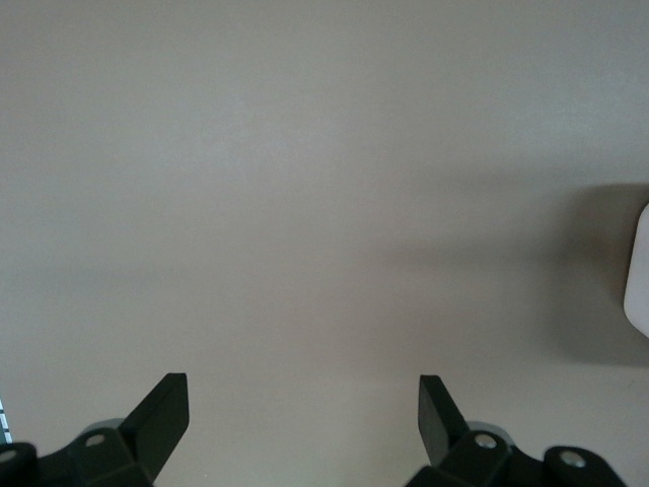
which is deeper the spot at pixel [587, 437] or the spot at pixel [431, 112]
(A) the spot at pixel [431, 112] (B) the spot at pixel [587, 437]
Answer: (B)
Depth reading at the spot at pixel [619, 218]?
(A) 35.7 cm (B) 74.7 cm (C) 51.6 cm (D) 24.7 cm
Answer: (C)
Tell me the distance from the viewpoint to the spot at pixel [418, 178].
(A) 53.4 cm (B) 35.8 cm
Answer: (A)
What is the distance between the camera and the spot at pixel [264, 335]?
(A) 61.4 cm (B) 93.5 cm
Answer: (A)
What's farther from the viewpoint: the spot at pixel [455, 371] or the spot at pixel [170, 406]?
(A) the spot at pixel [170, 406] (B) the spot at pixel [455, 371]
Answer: (B)
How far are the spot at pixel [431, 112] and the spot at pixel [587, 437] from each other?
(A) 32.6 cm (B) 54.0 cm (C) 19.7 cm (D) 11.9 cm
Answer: (B)
